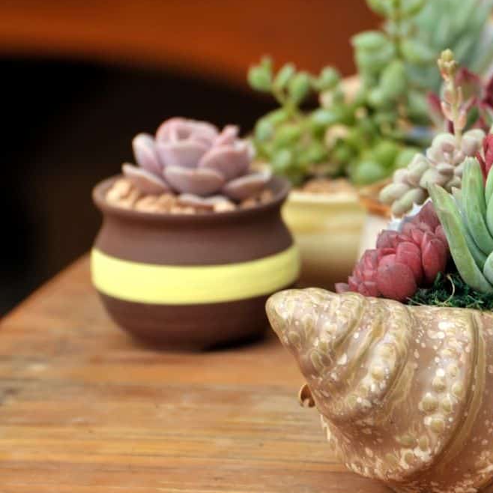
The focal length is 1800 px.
the brown and yellow striped pot at pixel x=192, y=270 actual length - 10.0 centimeters
the shell-shaped ceramic planter at pixel x=490, y=384 distance to camera - 68.9 centimeters
depth reading for the brown and yellow striped pot at pixel x=192, y=270 - 86.0 centimeters
